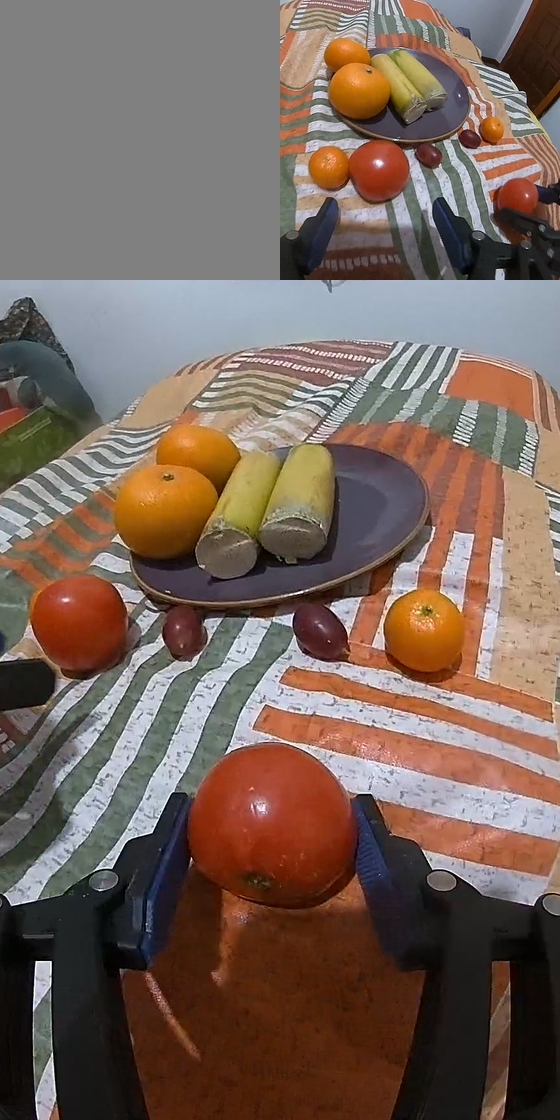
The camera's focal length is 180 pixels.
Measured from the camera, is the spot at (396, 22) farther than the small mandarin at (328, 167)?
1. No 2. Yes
2.

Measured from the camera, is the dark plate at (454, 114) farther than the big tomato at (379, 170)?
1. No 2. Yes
2.

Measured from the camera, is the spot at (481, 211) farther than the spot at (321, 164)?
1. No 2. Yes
2.

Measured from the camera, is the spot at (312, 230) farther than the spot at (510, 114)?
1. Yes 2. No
2.

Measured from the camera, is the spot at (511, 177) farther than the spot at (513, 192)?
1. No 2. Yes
2.

